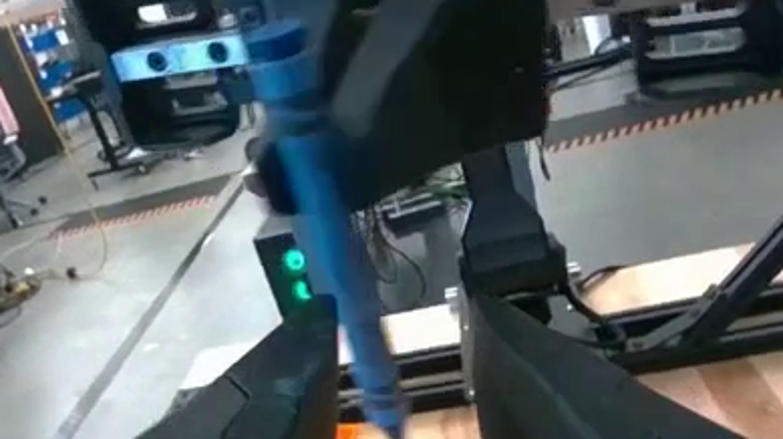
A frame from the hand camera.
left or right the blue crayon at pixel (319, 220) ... Left.
